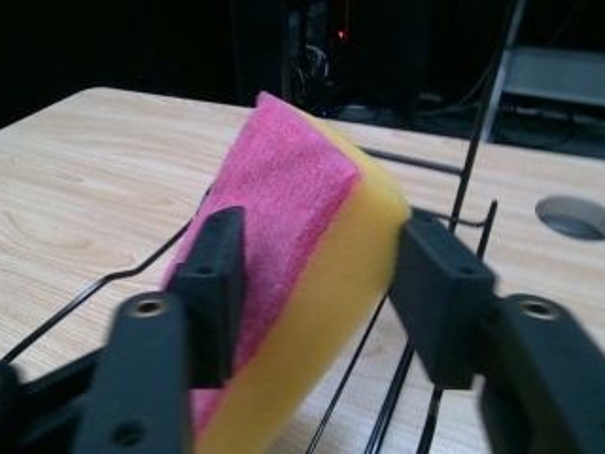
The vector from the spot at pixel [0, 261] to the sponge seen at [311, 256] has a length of 11 in.
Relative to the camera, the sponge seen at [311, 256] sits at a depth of 4 in.
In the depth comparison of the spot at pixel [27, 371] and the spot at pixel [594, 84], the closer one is the spot at pixel [27, 371].
